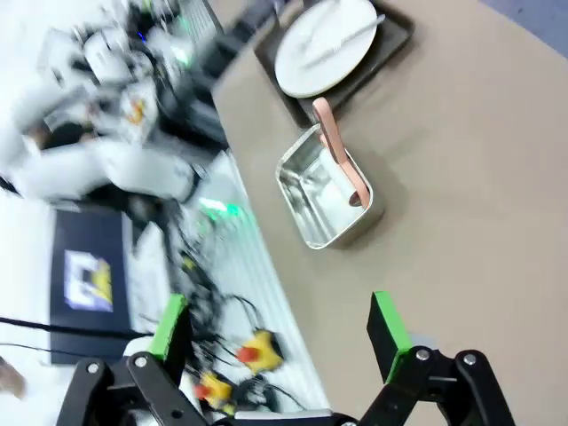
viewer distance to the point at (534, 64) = 31.0 centimeters.
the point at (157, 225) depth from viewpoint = 124.5 centimeters.
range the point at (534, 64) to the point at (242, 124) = 63.5 centimeters.
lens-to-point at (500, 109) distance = 34.7 centimeters.
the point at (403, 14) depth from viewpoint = 45.4 centimeters.
